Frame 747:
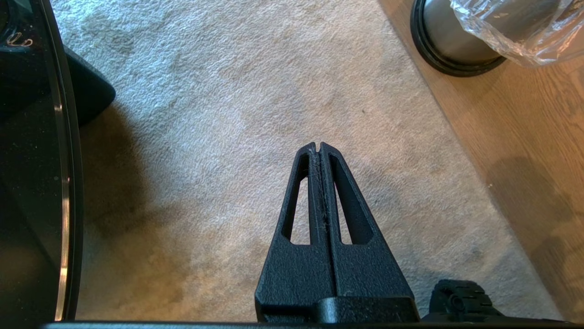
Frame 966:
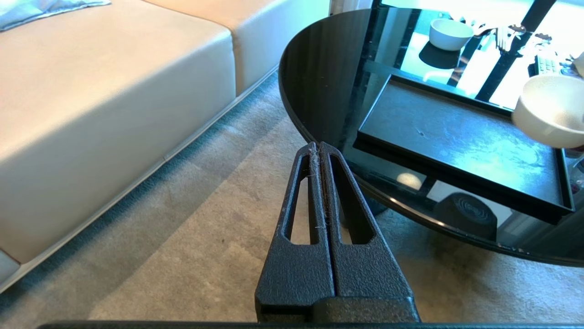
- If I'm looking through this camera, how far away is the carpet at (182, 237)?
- 88.7cm
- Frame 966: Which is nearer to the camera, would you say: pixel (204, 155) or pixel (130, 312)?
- pixel (130, 312)
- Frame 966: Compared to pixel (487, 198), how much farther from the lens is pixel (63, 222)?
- 21.4cm
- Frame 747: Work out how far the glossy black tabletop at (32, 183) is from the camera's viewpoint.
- 18.8cm
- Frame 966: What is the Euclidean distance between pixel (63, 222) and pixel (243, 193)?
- 48.9cm
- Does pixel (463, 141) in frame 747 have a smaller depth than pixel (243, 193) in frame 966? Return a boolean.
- true
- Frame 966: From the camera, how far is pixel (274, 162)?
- 111.5cm
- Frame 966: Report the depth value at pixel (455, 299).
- 80.8cm
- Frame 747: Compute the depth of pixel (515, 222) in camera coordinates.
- 64.0cm
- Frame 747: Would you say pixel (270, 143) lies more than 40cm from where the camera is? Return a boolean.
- true
